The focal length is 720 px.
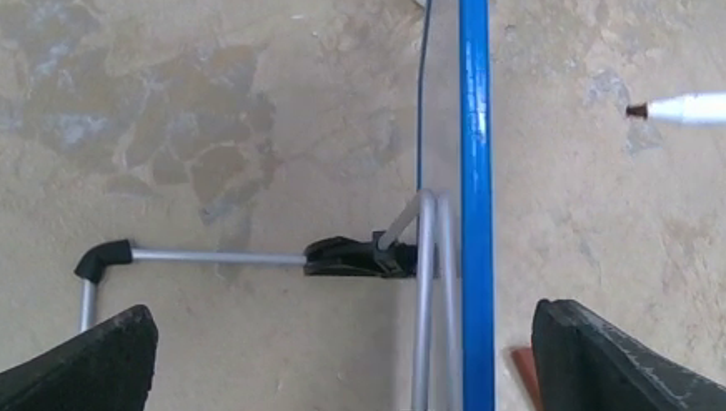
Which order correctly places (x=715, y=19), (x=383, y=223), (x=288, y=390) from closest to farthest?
(x=288, y=390), (x=383, y=223), (x=715, y=19)

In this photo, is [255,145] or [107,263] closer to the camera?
[107,263]

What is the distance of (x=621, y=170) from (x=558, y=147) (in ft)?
0.138

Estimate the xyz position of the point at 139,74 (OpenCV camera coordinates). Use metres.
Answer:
(-0.105, -0.062, 0.339)

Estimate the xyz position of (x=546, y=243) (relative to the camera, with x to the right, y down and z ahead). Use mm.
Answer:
(99, 20, 380)

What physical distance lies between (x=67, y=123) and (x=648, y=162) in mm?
311

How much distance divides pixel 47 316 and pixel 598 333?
0.840ft

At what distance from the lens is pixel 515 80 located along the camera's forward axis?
15.58 inches

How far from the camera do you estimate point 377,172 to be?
0.362 metres

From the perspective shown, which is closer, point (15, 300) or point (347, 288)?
point (15, 300)

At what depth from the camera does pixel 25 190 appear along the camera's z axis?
1.033ft

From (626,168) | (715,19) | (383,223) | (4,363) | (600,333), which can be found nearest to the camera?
(600,333)

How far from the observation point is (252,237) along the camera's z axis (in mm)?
338

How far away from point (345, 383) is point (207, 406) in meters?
0.063

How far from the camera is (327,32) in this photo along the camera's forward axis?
0.371 m

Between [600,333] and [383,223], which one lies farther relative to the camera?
[383,223]

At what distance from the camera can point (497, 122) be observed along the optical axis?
387mm

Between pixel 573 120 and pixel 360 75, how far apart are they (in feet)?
0.414

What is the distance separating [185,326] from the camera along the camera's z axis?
32.1cm

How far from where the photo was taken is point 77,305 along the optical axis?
0.311 metres

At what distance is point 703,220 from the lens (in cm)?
41.2

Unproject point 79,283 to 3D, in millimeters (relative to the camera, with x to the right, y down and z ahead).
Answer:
(-122, 34, 313)
